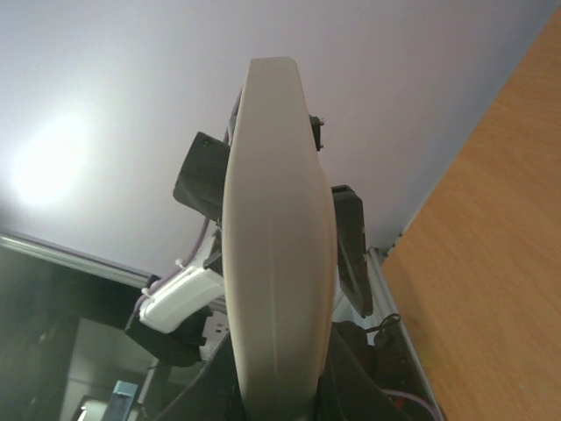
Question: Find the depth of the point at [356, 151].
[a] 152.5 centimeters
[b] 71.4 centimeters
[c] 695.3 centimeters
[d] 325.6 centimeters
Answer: [b] 71.4 centimeters

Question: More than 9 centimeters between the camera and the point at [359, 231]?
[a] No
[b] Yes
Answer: [b] Yes

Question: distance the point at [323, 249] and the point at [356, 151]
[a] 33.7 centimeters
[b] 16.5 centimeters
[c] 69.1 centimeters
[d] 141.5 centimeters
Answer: [c] 69.1 centimeters

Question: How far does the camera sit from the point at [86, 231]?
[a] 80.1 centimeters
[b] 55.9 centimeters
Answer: [a] 80.1 centimeters

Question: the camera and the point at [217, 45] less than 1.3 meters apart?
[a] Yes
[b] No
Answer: [a] Yes

